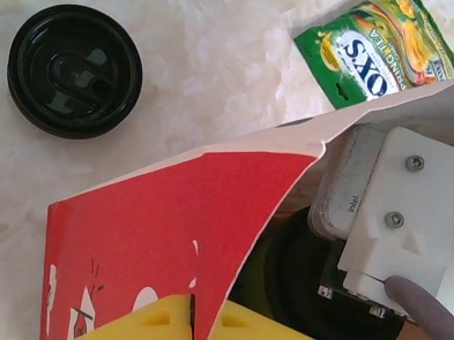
- Tell me: right or left, which direction moves the gripper toward the black lid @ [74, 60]?
- Left.
- Quick one: in the image, is the green snack packet right of the black lid or left of it?
- Right.
